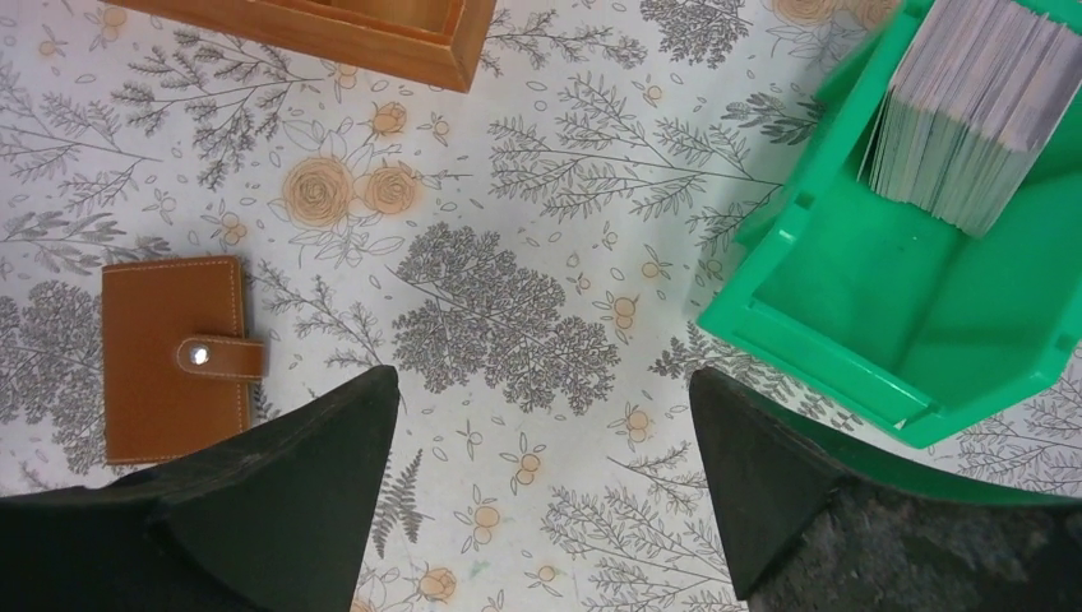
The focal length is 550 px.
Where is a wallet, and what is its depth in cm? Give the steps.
Location: (177, 353)
Opposite edges: (104, 362), (263, 357)
Span in pixels = √((263 − 104)² + (362 − 357)²) = 159 px
True span ≈ 8.2 cm
Distance = focal length × true span / span in pixels = 550 × 8.2 / 159 = 28.4 cm
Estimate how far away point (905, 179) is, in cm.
26.3
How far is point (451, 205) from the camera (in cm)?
29.8
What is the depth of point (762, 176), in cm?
29.3
